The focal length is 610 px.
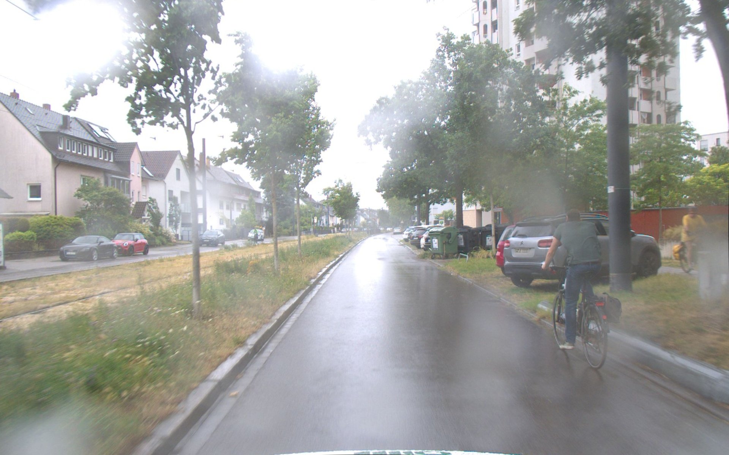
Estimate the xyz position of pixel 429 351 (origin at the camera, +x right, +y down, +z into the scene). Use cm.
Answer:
(72, 149, 752)

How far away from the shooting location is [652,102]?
1012cm

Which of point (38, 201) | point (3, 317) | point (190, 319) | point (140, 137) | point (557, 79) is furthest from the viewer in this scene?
point (38, 201)

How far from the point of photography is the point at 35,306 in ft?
42.6

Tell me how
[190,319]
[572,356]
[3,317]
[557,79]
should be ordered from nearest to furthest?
1. [572,356]
2. [190,319]
3. [557,79]
4. [3,317]

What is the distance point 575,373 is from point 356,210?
6542 centimetres

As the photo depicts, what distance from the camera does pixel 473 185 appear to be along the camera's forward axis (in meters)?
28.5

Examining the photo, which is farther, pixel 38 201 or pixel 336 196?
pixel 336 196

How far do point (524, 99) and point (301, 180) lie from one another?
14451 millimetres

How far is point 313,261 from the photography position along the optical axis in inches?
891

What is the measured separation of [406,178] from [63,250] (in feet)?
92.1

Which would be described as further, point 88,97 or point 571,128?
point 571,128

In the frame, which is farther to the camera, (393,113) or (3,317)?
(393,113)

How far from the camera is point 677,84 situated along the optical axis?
250 feet

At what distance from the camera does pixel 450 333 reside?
8.65 metres

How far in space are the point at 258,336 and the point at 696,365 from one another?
504 centimetres

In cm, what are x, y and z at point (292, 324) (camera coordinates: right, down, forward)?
(-122, 150, 952)

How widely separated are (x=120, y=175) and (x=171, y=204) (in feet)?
21.6

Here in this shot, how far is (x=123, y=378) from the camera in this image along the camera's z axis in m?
4.76

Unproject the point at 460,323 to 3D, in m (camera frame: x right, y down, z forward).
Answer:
(1.44, 1.53, 9.80)

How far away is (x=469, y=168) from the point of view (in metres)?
23.2

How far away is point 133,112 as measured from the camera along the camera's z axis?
26.8 ft

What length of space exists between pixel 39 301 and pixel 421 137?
18.6 metres
